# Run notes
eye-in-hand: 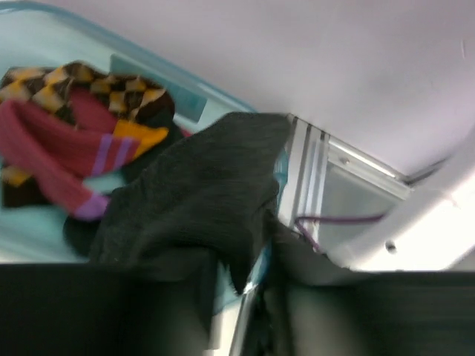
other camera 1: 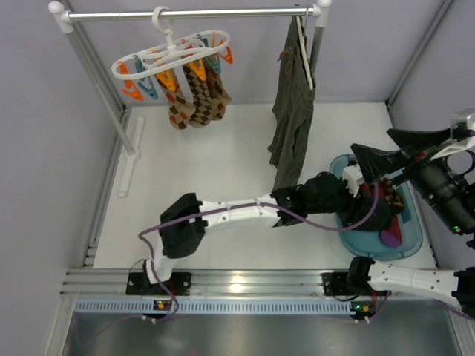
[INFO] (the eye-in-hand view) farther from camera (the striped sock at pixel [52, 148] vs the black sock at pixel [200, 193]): The striped sock.
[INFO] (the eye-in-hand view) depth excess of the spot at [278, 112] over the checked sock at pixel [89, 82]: 174 millimeters.
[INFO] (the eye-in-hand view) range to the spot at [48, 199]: 302 millimeters.
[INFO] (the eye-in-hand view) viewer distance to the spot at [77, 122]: 327 millimeters.
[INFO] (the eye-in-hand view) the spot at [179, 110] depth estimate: 379 millimeters.
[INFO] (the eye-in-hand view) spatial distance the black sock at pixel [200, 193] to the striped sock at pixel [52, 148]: 241 millimeters.
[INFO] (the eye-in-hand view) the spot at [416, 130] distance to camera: 471 millimeters.
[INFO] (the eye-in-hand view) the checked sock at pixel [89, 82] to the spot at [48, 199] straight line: 142 millimeters.
